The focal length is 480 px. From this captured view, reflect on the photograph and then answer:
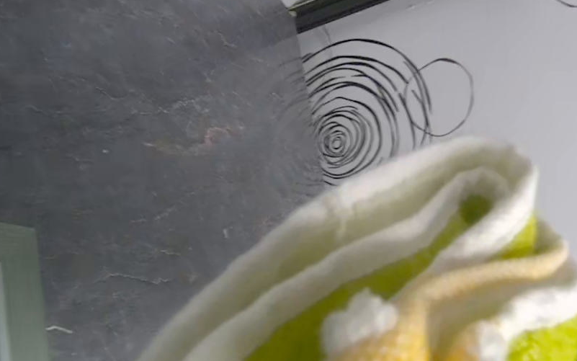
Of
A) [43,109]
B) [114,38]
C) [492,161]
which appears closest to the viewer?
[492,161]

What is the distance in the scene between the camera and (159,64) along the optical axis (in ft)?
1.44

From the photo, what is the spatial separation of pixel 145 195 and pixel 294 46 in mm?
484

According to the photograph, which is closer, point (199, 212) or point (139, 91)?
point (139, 91)

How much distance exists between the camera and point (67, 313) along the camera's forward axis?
284 mm

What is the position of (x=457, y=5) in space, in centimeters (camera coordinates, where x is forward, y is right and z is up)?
(85.1, 29.4, 27.3)

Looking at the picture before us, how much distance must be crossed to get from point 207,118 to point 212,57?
0.248 feet

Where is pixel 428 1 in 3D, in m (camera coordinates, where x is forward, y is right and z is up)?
(0.871, 0.249, 0.282)

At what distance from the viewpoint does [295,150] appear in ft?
2.28

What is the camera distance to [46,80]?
0.32 metres

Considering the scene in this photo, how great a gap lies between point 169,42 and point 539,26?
0.62m

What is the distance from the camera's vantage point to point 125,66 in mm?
396

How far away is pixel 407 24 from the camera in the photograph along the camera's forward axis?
0.88 metres

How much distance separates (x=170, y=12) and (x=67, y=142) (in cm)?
19.4

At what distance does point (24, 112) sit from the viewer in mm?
302

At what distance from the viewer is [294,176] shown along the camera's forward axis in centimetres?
66.2

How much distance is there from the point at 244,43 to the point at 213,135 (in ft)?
0.55

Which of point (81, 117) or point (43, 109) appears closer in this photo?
point (43, 109)

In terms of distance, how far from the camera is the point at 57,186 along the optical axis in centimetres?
30.6

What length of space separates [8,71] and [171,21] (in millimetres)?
193

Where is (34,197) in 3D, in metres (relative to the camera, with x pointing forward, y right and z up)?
(0.290, -0.134, -0.012)

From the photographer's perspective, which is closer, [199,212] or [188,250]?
[188,250]

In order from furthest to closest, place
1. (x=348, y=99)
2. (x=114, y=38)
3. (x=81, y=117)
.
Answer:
1. (x=348, y=99)
2. (x=114, y=38)
3. (x=81, y=117)
